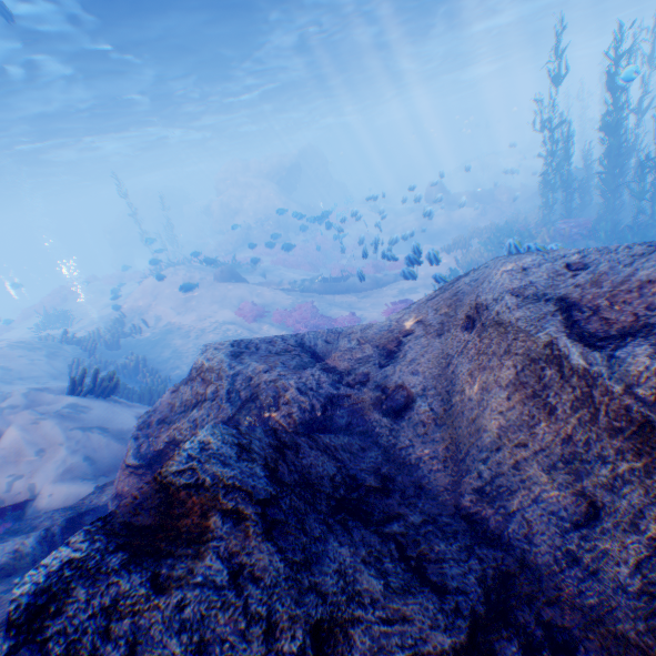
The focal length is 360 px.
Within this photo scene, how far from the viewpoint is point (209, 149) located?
4702cm

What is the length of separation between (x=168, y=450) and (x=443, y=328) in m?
3.67

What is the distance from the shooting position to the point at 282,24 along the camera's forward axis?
17382mm

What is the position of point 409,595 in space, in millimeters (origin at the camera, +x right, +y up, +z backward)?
(526, -1732, -2259)

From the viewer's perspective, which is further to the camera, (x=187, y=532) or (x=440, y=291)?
(x=440, y=291)

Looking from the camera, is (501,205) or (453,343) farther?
(501,205)

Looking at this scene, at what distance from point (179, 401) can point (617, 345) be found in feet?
15.5

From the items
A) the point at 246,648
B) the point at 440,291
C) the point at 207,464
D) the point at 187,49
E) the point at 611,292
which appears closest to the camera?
the point at 246,648

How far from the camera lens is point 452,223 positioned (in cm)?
2828

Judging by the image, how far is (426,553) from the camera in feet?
8.43

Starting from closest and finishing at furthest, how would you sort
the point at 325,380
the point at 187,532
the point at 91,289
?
1. the point at 187,532
2. the point at 325,380
3. the point at 91,289

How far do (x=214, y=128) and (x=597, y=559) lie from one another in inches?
1636

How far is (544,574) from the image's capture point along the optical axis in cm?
252

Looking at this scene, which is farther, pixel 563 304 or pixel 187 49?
pixel 187 49

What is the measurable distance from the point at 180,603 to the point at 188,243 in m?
41.1

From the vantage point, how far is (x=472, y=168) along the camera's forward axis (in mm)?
41637

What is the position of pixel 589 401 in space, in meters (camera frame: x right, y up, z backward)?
(2.09, -0.59, -2.79)

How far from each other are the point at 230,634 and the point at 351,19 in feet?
80.6

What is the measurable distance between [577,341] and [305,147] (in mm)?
44114

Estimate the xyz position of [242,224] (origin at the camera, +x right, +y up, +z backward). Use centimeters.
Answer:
(-718, 868, -3023)

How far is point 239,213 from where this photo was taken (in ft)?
108

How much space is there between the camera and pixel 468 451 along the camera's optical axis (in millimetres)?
3198

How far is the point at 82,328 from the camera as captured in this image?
2073cm
